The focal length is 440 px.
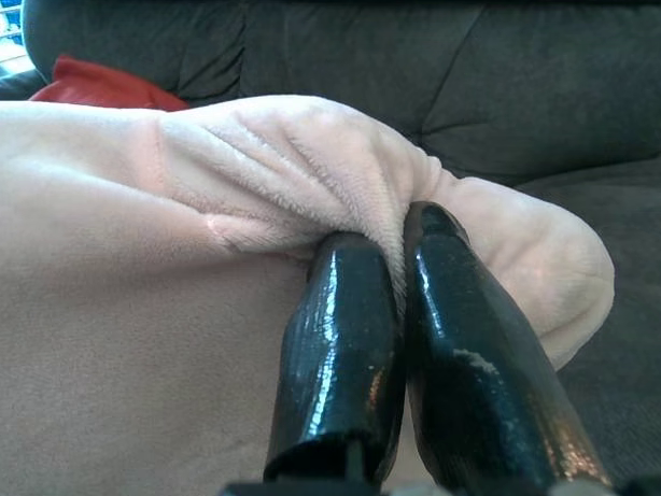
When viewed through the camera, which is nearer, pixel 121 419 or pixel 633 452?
pixel 121 419

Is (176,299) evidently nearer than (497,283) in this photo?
No

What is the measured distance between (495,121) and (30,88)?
3.433ft

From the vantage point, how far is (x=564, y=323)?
0.098 meters

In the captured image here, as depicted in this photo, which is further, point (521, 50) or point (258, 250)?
point (521, 50)

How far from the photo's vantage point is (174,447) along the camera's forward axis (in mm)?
94

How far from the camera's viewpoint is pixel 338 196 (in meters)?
0.083

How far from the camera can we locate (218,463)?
95mm

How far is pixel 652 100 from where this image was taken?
53.9 cm

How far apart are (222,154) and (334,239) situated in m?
0.029

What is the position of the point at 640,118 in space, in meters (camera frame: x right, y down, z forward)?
(0.396, -0.165, 0.549)

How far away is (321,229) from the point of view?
0.085 m

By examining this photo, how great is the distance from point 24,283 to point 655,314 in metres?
0.437

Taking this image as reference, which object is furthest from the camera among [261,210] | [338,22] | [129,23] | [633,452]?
[129,23]

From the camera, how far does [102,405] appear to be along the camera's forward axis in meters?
0.090

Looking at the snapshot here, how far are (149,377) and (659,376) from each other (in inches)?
14.69

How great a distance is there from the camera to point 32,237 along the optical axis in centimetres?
8.3

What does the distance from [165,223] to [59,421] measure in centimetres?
4.6

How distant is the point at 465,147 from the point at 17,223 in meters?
0.617

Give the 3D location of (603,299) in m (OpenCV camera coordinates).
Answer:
(0.064, 0.012, 0.101)

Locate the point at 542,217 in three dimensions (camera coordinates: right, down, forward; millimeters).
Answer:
(50, -7, 102)

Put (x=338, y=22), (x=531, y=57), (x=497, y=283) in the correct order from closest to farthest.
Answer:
1. (x=497, y=283)
2. (x=531, y=57)
3. (x=338, y=22)

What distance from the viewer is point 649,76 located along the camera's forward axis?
530 mm
